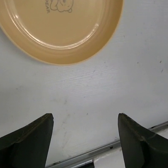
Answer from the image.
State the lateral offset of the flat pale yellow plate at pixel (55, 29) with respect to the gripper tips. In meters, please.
For the fingers to line up with the flat pale yellow plate at pixel (55, 29), the hand should shift 0.050 m to the left.

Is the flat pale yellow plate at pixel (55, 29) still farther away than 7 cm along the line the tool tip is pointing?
yes

